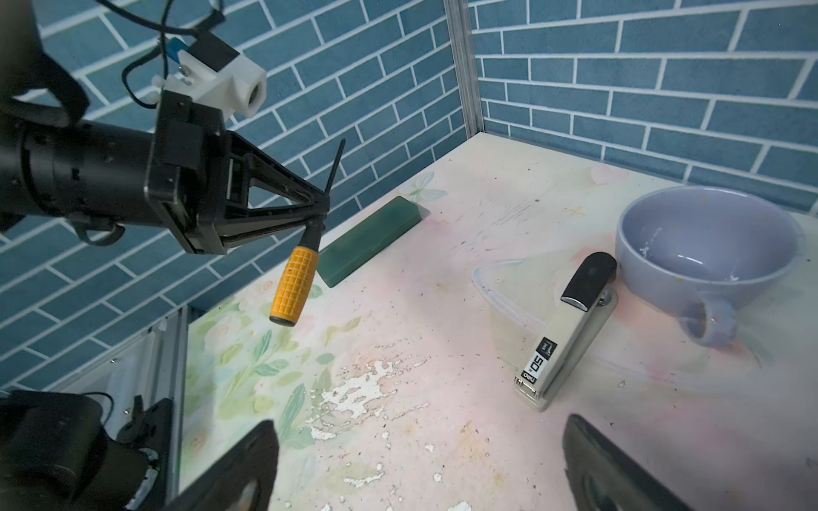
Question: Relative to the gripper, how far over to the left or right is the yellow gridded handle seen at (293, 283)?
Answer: Relative to the jaws, the side-to-side position of the yellow gridded handle seen at (293, 283) is 3.3 inches to the left.

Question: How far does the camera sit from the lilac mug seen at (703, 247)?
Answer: Along the camera's viewing axis, the lilac mug seen at (703, 247) is 11.4 inches out.

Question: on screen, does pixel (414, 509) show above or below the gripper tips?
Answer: Pixel (414, 509) appears below the gripper tips in the photo.

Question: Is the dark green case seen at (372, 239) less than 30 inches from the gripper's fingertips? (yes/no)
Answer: Yes.

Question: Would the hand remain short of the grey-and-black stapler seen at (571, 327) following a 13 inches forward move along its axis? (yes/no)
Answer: No.

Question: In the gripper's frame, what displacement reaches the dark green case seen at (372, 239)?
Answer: In the gripper's frame, the offset from the fingertips to the dark green case seen at (372, 239) is 2.6 inches to the left, 3.8 inches down and 15.4 inches forward.

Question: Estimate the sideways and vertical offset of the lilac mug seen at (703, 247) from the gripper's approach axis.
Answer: The alignment correction needed for the lilac mug seen at (703, 247) in the end effector's frame is 11.5 inches to the right and 1.1 inches down.

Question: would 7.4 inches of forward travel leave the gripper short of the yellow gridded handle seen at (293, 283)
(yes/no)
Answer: No.

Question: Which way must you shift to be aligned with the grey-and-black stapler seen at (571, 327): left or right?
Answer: Aligning the TCP with the grey-and-black stapler seen at (571, 327) requires a shift to the right.

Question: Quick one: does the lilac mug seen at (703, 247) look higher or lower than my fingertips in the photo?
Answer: In the photo, the lilac mug seen at (703, 247) appears higher than the fingertips.

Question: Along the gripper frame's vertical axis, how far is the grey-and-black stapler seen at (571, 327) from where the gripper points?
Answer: For the arm to point straight at the grey-and-black stapler seen at (571, 327), its up/down shift in the gripper's frame is 3.0 inches down.

